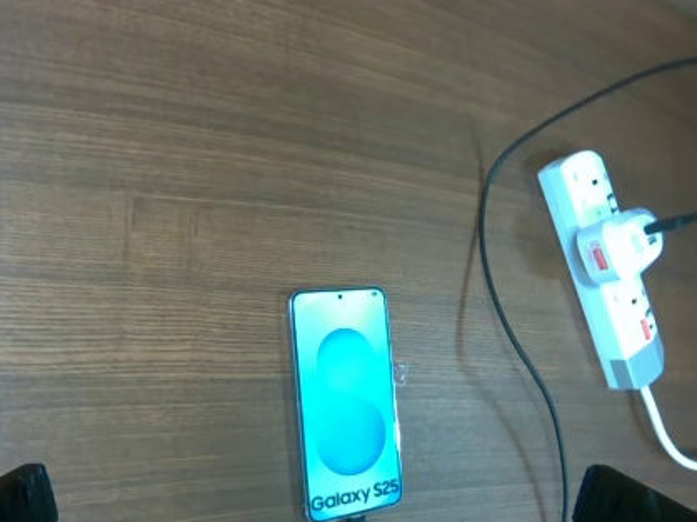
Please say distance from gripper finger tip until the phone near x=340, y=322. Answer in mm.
My estimate: 261 millimetres.
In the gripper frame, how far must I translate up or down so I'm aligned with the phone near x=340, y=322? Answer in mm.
It's 97 millimetres down in the gripper's frame.
